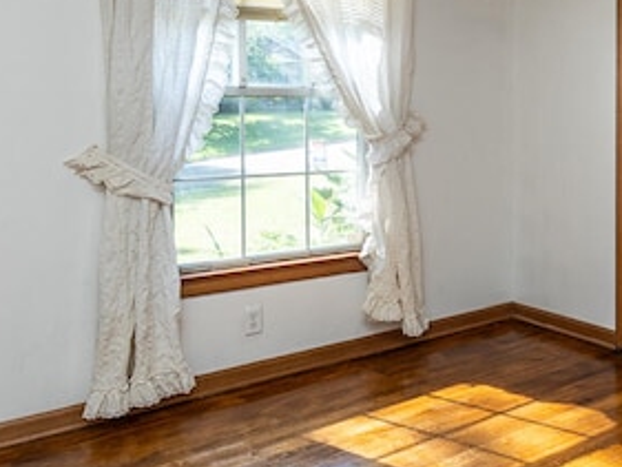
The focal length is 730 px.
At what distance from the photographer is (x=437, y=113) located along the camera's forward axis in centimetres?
422

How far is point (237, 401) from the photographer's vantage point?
3584 millimetres

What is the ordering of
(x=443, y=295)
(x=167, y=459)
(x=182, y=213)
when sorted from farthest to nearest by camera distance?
(x=443, y=295), (x=182, y=213), (x=167, y=459)

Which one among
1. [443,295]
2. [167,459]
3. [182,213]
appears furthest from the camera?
[443,295]

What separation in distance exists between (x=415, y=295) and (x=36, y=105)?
6.83 feet

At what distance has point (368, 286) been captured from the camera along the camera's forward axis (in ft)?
13.3

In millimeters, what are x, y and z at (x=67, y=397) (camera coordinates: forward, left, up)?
(3397, 983, -672)

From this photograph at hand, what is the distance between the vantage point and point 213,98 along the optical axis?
3.50 meters

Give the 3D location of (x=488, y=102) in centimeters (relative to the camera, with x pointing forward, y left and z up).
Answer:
(440, -110, 81)

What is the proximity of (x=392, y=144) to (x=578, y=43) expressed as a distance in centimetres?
127

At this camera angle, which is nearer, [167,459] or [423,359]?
[167,459]

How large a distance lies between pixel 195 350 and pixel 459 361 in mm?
1353

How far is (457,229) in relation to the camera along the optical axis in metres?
4.38

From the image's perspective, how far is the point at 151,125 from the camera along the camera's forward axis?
11.0ft

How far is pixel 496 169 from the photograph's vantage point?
4500mm

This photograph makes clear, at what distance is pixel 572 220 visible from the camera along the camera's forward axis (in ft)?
13.7

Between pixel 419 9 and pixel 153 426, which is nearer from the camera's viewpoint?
pixel 153 426

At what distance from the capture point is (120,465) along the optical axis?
303 cm

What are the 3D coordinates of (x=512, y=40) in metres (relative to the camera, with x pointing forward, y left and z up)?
(4.44, -1.27, 1.23)

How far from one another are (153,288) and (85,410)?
0.56 metres

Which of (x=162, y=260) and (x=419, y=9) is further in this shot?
(x=419, y=9)

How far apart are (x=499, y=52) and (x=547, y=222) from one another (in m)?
1.11

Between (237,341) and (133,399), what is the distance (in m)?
0.56
